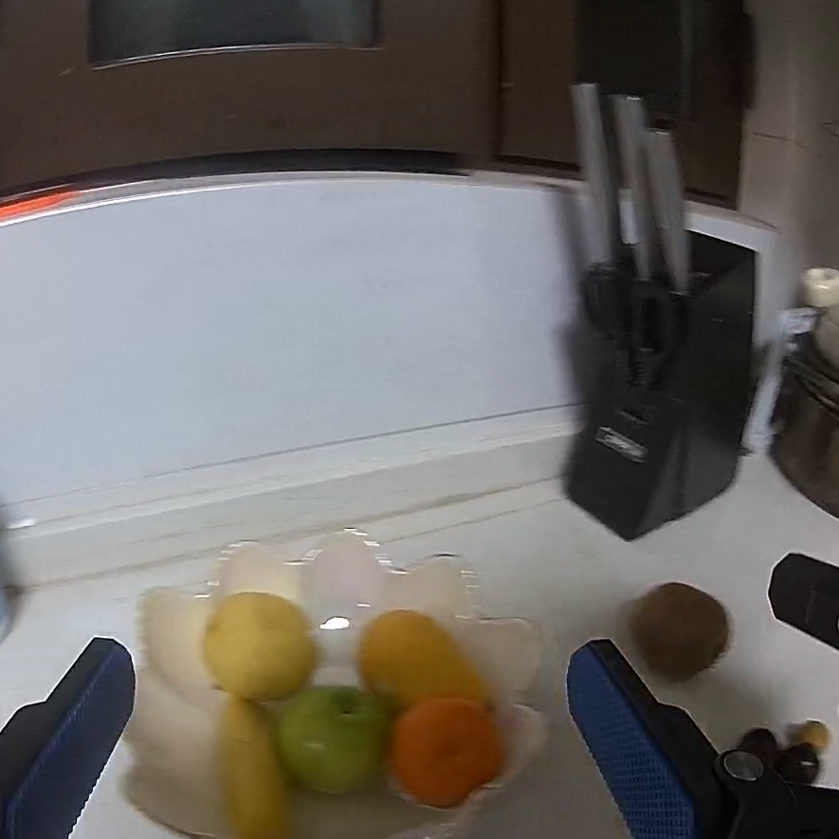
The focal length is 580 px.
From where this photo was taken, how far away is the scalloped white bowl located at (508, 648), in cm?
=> 26.4cm
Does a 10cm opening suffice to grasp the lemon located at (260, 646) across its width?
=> Yes
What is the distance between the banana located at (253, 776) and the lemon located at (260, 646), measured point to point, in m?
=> 0.063m
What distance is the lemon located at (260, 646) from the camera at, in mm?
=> 263mm
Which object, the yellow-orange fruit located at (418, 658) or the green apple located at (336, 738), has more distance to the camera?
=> The yellow-orange fruit
